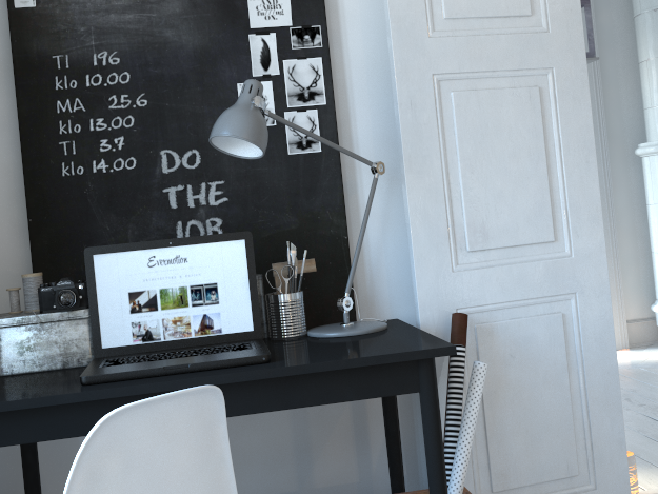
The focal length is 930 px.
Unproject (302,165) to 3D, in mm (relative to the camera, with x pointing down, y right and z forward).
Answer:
(-250, -81, 2871)

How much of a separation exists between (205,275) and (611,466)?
1462 mm

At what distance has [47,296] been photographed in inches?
97.3

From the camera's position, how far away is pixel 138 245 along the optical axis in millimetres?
2484

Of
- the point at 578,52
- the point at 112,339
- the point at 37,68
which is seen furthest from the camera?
the point at 578,52

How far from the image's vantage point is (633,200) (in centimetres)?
629

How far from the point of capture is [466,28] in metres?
2.86

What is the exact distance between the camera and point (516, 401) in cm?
290

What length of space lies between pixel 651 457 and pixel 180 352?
7.25 ft

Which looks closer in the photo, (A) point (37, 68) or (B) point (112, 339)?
(B) point (112, 339)

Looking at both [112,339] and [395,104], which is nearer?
[112,339]

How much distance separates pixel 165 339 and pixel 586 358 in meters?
1.34

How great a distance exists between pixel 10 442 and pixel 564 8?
2071 millimetres

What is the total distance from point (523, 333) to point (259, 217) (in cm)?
89

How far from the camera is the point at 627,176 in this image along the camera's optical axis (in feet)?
20.6

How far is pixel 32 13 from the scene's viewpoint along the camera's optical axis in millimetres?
2751

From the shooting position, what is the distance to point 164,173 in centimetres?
281

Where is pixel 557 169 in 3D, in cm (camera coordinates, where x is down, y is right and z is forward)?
(-25, 73, 295)

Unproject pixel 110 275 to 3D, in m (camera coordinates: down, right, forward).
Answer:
(0.07, -0.58, 2.48)

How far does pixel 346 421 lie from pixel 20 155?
1295 millimetres

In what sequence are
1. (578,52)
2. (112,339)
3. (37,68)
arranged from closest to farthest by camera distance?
(112,339)
(37,68)
(578,52)

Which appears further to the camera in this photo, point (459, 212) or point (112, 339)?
point (459, 212)

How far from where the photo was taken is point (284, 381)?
221cm
